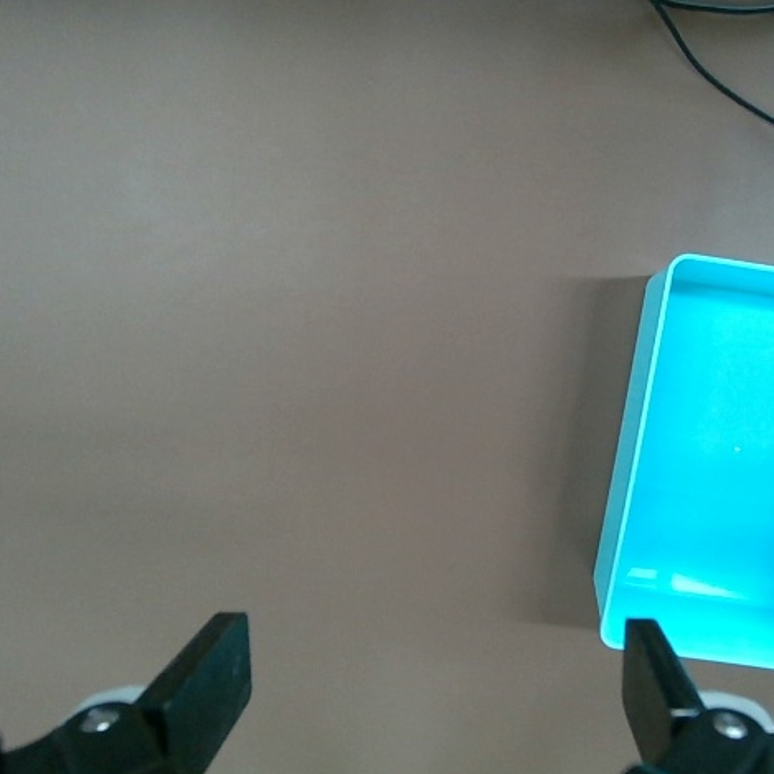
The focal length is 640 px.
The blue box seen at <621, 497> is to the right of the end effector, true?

yes

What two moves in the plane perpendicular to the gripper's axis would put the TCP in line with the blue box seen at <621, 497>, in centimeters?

12.7 centimeters to the right, 6.4 centimeters down

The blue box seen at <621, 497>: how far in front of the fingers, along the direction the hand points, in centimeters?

about 35.6 centimeters

